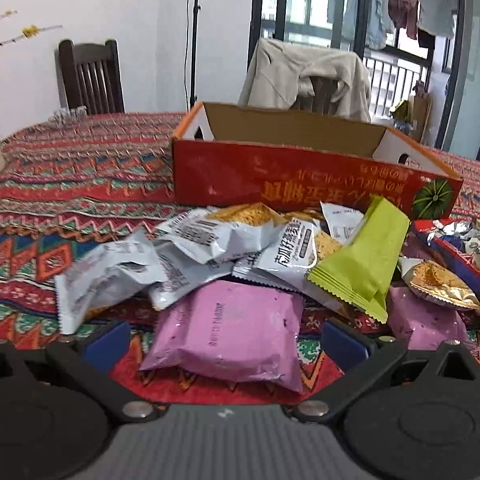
**If the green snack bar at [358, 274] were moved to the other side of the pink wrapper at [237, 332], which way would it travel in the picture, left or right?**
Left

**If the green snack bar were moved to the other side of the pink wrapper, which way would it travel in the picture, right or left?**
Left

**Starting at the middle of the photo, does the path to the white snack packet at [116, 269] head away from or towards the right border?**
Away from

